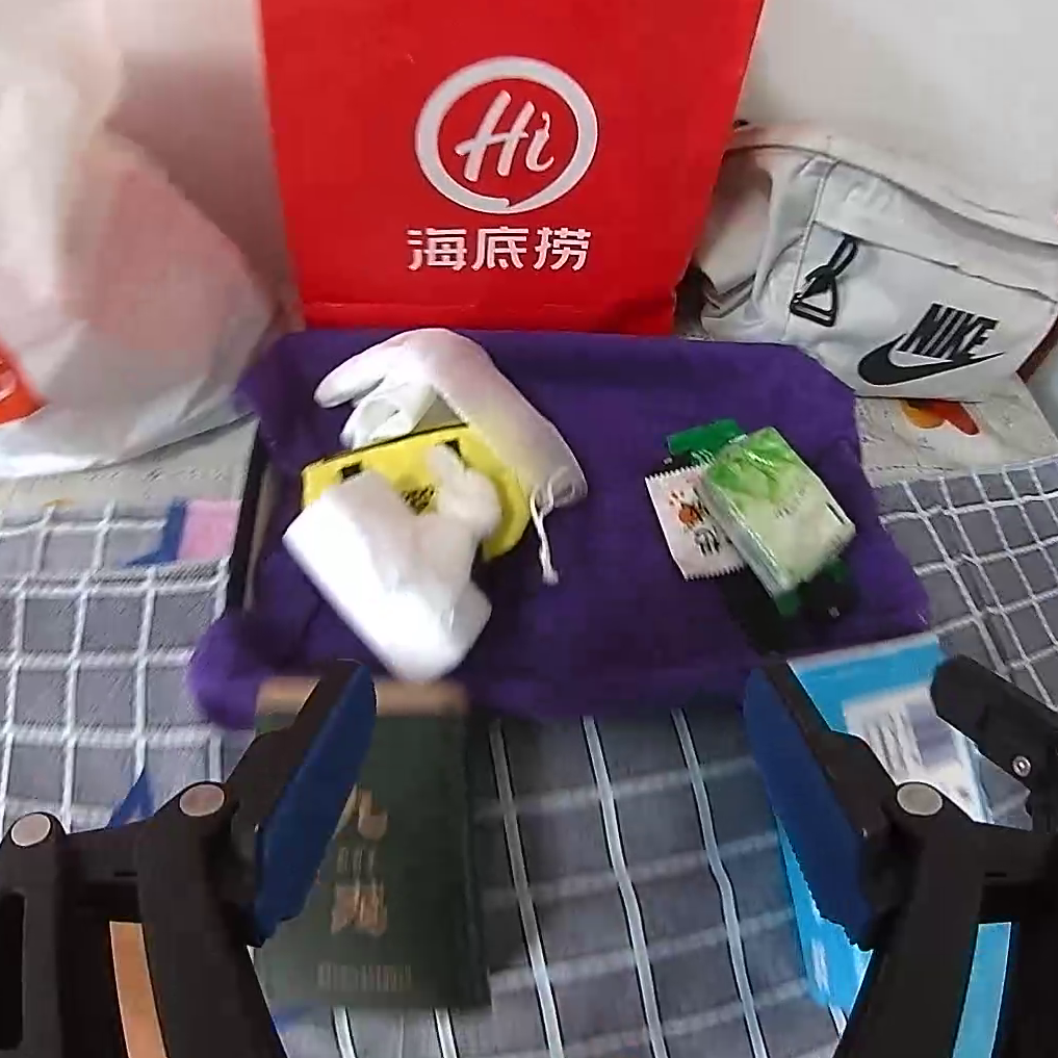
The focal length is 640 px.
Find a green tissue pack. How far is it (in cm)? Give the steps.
Position in the image: (775, 509)
Edge pixels: (727, 444), (819, 570)
Size in pixels = sqrt((819 - 727)^2 + (570 - 444)^2) = 156 px
Physical size: about 8.1 cm
Depth = focal length * physical size / size in pixels = 640 * 8.1 / 156 = 33.2 cm
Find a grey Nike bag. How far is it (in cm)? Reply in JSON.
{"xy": [839, 251], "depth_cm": 34.9}
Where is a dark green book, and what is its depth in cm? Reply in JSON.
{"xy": [388, 931], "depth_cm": 16.6}
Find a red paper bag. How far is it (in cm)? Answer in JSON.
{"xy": [504, 91], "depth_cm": 24.2}
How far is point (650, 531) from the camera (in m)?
0.336
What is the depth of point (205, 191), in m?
0.332
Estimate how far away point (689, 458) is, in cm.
36.1
